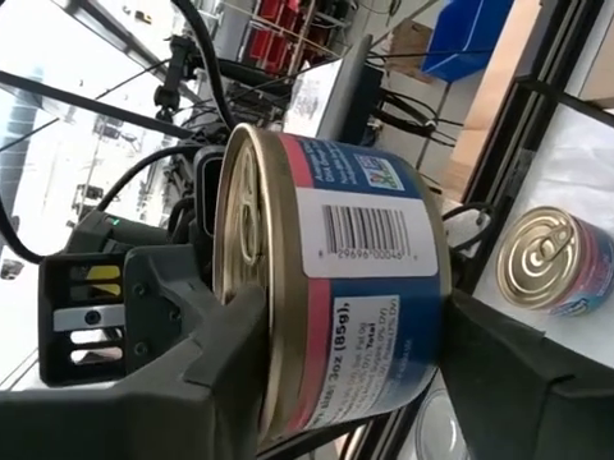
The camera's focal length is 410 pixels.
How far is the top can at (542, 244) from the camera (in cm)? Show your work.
True size ~ 8.1 cm
Edge pixels: (527, 308), (552, 209)
Size in pixels = sqrt((552 - 527)**2 + (308 - 209)**2) = 102 px
Depth = focal length * true size / size in pixels = 410 * 8.1 / 102 = 32.6 cm
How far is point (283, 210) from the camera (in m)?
0.087
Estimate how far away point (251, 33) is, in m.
4.726
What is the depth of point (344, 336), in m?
0.088
